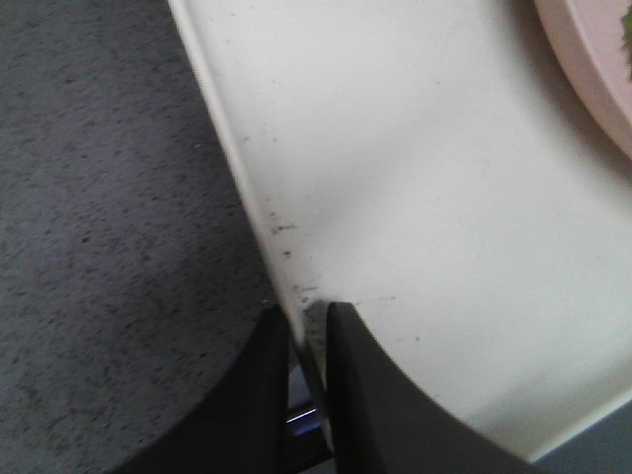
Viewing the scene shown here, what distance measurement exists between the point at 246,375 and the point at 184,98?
0.240 m

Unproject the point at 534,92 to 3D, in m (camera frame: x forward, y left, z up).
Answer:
(0.151, -0.072, 0.038)

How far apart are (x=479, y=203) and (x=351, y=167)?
41 mm

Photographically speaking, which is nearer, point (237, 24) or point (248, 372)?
point (248, 372)

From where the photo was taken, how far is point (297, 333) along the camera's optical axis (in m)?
0.127

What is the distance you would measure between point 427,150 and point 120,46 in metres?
0.224

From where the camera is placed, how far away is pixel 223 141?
133 millimetres

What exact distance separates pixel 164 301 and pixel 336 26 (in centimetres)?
18.6

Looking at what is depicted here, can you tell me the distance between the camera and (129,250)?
269mm

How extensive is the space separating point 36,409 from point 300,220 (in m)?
0.205

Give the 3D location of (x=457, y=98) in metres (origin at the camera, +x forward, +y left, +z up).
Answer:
(0.144, -0.046, 0.035)

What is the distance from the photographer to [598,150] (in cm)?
15.5

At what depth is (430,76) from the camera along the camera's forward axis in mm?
142

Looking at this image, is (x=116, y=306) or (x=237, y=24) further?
(x=116, y=306)

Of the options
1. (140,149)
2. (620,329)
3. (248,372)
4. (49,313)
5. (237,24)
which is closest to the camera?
(248,372)

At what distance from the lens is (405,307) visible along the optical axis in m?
0.136

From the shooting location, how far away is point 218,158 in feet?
0.939

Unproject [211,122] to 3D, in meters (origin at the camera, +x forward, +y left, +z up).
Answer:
(0.289, 0.055, 0.055)

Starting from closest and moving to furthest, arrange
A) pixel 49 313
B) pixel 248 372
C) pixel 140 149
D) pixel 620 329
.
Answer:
pixel 248 372, pixel 620 329, pixel 49 313, pixel 140 149

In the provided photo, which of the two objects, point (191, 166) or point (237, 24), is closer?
point (237, 24)

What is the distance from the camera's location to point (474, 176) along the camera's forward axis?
144mm

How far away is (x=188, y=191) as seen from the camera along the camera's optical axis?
0.921ft

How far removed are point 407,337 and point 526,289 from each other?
1.60 inches
